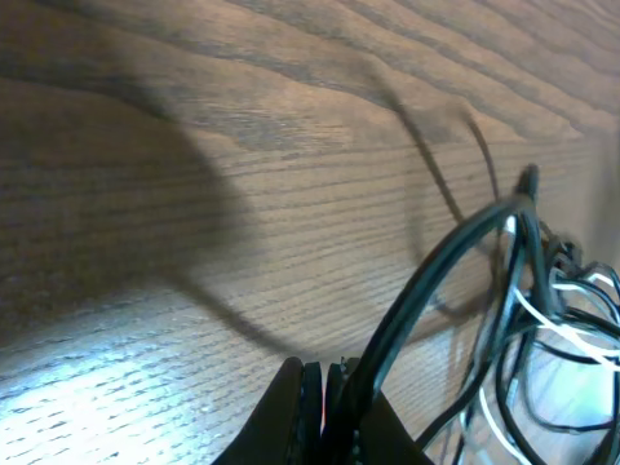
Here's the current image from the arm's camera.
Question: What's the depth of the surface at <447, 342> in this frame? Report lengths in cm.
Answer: 21.6 centimeters

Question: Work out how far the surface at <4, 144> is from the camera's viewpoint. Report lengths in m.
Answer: 0.084 meters

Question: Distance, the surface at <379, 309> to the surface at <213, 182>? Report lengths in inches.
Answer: 3.5 inches

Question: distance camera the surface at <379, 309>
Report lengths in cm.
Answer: 17.0 centimeters

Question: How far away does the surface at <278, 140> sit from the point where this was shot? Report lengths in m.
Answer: 0.126 meters

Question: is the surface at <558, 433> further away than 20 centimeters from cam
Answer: yes

